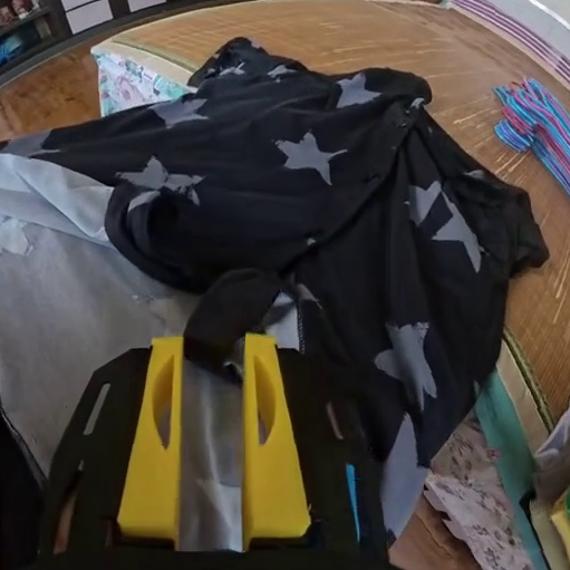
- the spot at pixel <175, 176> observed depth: 44.4 centimetres
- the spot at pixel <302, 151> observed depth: 55.9 centimetres
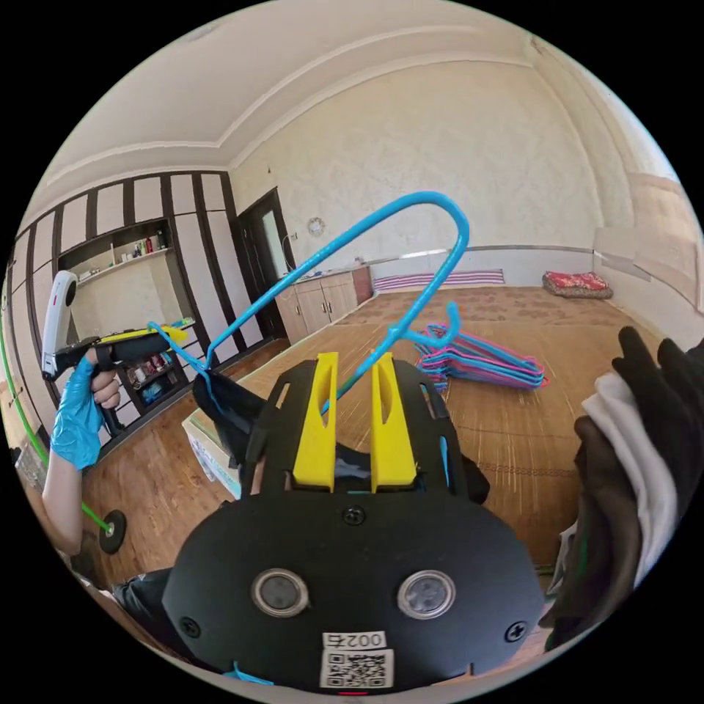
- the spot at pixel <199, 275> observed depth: 359.2 centimetres
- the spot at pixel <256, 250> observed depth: 442.2 centimetres
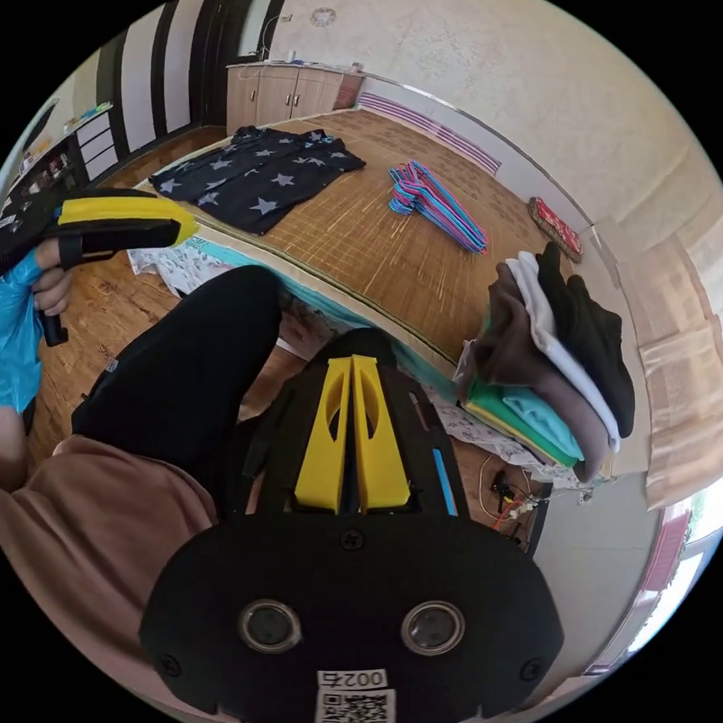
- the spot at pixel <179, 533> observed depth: 21.6 centimetres
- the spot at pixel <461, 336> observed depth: 80.8 centimetres
